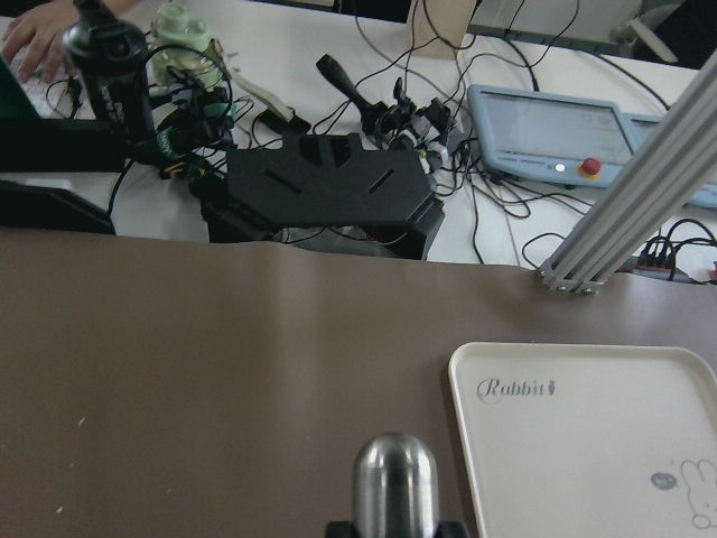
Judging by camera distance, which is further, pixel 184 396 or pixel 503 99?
pixel 503 99

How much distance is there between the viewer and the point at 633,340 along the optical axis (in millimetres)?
566

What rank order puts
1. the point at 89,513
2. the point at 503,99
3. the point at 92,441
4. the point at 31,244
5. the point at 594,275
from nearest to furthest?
the point at 89,513
the point at 92,441
the point at 31,244
the point at 594,275
the point at 503,99

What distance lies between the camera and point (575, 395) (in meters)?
0.52

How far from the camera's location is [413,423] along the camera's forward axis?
1.560 feet

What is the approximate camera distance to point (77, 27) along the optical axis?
0.53m

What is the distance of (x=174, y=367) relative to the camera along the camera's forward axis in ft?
1.51

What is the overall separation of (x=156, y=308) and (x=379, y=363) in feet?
0.70

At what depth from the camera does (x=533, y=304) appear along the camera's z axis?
0.57 meters

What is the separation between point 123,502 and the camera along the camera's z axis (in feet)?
1.31

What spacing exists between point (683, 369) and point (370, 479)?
532 millimetres

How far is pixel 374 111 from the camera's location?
2.498ft

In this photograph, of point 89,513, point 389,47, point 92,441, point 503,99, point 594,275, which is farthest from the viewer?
point 389,47

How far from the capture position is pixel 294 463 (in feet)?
1.44

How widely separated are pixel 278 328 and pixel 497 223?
390 mm

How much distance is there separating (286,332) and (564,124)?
0.63 m

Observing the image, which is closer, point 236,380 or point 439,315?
point 236,380

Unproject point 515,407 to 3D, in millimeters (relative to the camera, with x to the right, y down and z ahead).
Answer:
(150, 130, 500)

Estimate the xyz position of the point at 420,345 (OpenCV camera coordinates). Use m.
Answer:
(0.061, 0.073, 0.516)

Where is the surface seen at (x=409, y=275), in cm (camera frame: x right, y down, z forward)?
(5.4, 0.3, 55.7)

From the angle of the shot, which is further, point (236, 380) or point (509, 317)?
point (509, 317)

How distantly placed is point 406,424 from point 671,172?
1.091ft

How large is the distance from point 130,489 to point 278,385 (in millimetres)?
141
